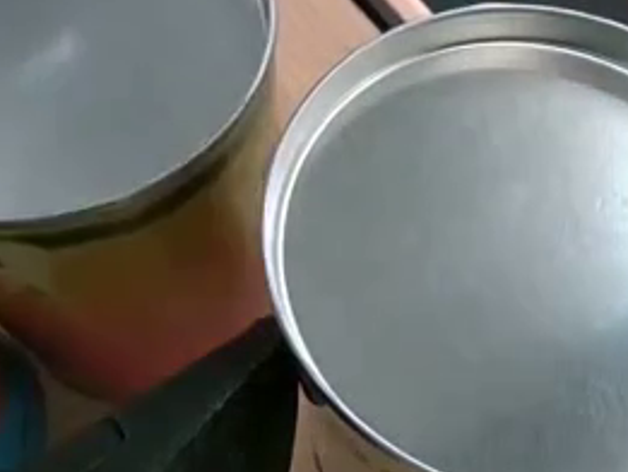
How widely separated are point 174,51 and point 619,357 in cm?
7.7

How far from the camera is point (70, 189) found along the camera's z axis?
10.9 centimetres

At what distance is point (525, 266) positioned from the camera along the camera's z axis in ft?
0.281

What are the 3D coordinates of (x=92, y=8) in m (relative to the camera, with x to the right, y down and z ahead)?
(-0.031, -0.033, 0.121)

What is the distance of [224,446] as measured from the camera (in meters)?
0.083

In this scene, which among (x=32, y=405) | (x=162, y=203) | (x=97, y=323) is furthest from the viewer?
(x=32, y=405)

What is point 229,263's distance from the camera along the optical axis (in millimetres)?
149

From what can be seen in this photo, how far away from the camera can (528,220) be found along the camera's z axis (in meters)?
0.088

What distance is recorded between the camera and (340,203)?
89 mm

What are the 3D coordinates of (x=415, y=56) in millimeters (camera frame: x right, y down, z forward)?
(13, -22, 98)

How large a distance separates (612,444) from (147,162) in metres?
0.070

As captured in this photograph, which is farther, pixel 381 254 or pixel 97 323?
pixel 97 323

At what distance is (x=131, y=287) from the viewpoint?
0.133 m

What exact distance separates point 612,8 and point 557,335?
4.767 feet

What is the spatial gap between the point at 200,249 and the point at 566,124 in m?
0.066

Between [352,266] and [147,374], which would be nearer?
[352,266]

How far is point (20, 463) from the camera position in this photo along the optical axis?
186mm

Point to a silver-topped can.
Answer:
(544, 280)
